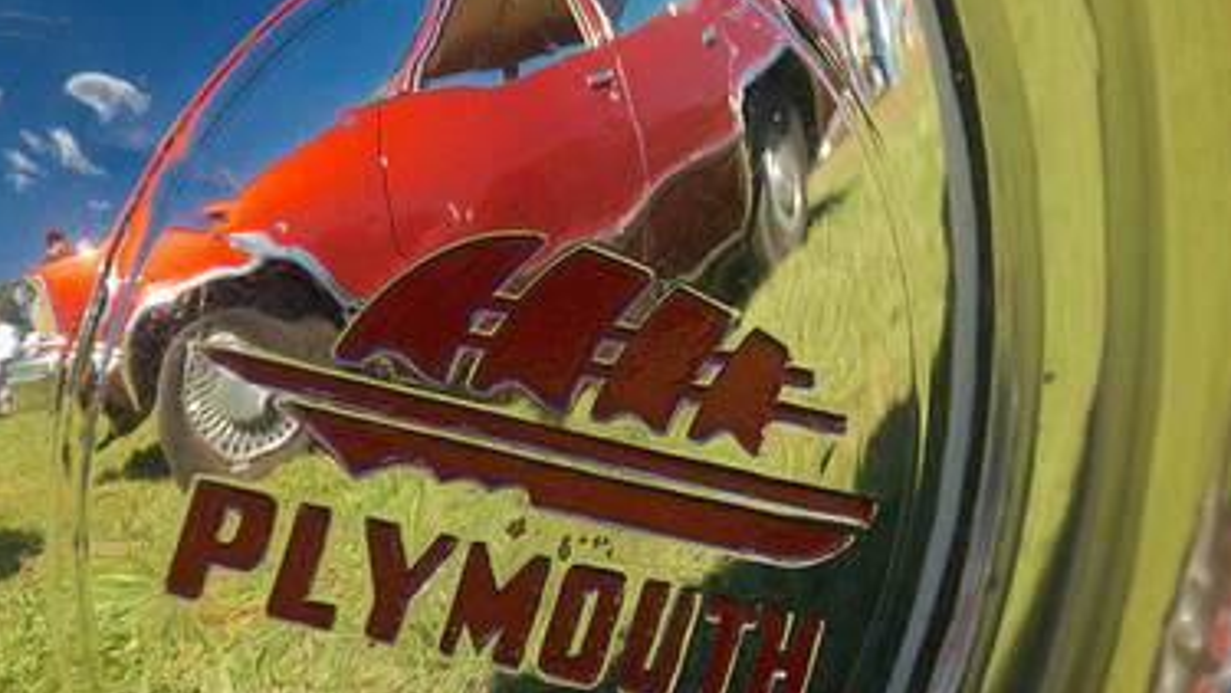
Can u tell how long the plymouth logo located at <562, 464> is
Measure in cm. Roughly is fine.
11 centimeters.

